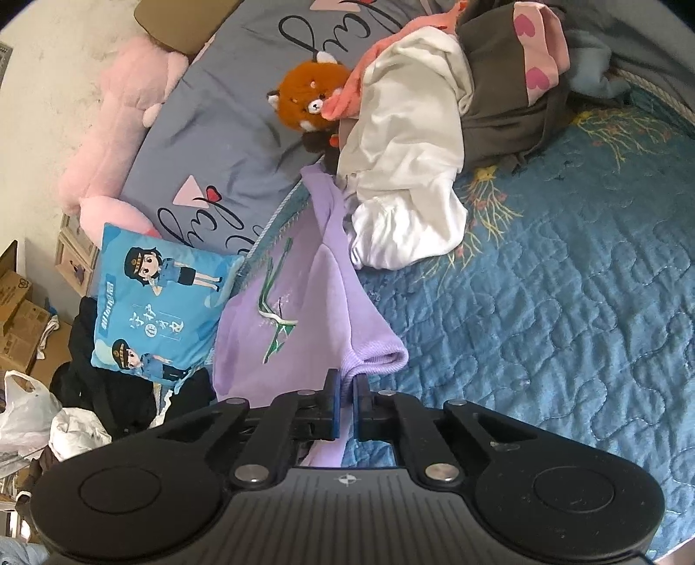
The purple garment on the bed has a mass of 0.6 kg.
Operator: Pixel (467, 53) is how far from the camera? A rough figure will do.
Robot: 24 cm
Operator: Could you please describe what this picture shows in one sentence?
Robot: A black two-fingered gripper is over a bed with a blue quilted cover, where clothes, a cushion and soft toys are lying, with boxes and bags cluttered off to the left.
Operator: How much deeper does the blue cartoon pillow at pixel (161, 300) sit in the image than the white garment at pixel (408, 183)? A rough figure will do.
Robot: 41 cm
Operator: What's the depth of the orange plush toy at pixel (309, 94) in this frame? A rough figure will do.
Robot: 46 cm
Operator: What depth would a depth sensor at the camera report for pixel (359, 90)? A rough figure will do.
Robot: 43 cm
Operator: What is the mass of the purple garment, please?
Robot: The purple garment has a mass of 0.6 kg.
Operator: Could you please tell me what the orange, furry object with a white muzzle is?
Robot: It is a plush toy animal.
